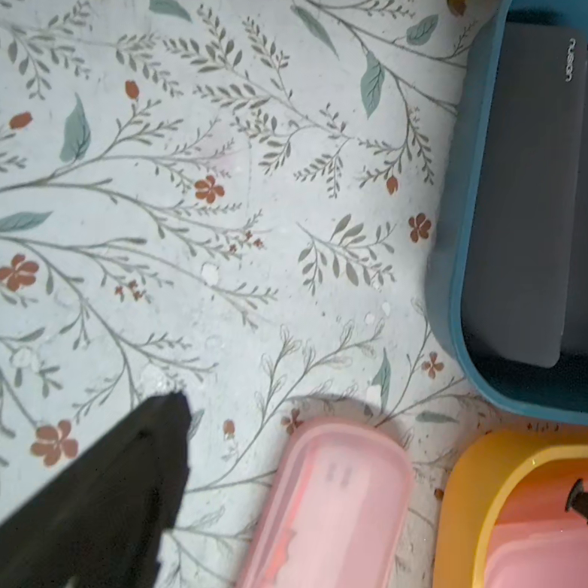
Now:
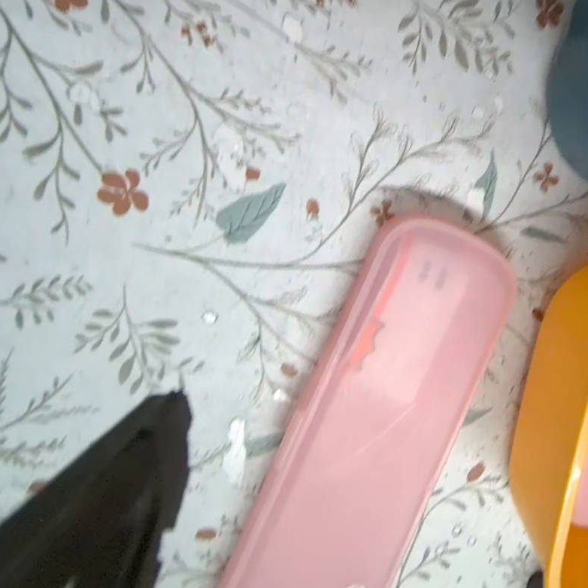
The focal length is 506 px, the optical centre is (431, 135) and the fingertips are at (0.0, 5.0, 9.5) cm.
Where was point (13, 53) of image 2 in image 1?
out of view
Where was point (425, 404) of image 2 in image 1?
out of view
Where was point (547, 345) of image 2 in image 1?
[446, 524]
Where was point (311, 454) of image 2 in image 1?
out of view
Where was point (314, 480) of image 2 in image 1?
out of view
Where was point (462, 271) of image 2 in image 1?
[364, 465]
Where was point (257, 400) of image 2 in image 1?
out of view
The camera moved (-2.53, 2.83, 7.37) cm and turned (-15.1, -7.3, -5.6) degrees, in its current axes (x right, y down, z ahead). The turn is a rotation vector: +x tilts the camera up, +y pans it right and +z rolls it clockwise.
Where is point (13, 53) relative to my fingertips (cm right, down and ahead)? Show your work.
In image 1: out of view, so can't triangulate
Depth ≈ 19.0 cm
Right of the camera ≈ -15.7 cm
Down from the camera ≈ -2.9 cm
From the fingertips = (right, down, depth) - fingertips = (-15.7, -2.9, 19.0) - (0.0, 5.0, 9.5) = (-15.7, -7.9, 9.5) cm
Between the fingers? no
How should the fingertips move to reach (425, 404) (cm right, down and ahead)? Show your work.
In image 1: out of view, so can't triangulate
Depth ≈ 23.6 cm
Right of the camera ≈ -0.3 cm
Down from the camera ≈ 11.8 cm
From the fingertips = (right, down, depth) - fingertips = (-0.3, 11.8, 23.6) - (0.0, 5.0, 9.5) = (-0.3, 6.8, 14.1) cm
Between the fingers? no
